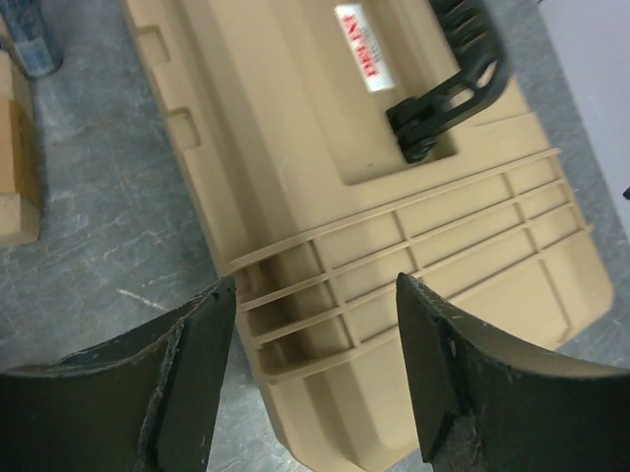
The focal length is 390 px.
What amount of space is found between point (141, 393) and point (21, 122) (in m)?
0.328

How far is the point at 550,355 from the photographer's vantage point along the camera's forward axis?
0.077 metres

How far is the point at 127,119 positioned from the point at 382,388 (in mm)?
343

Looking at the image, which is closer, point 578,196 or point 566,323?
point 566,323

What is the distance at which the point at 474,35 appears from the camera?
0.187 m

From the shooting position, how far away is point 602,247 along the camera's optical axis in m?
0.610

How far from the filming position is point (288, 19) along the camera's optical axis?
0.213 meters

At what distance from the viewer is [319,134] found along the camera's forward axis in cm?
18.9

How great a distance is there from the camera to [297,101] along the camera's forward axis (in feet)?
0.617

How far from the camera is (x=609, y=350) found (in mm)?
559

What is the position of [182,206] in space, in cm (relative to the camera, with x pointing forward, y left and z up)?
(36.9, 13.3, 2.9)

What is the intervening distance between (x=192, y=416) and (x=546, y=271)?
0.694 feet

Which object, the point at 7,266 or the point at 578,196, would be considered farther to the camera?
the point at 578,196

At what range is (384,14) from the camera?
23.4 centimetres

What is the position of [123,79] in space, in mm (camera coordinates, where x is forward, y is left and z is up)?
(376, 194, 155)

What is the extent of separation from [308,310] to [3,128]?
0.277 meters

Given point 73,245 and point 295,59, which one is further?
point 73,245

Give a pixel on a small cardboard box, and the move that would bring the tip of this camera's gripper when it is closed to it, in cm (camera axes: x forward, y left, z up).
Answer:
(14,167), offset (13.0, 22.2, 7.1)
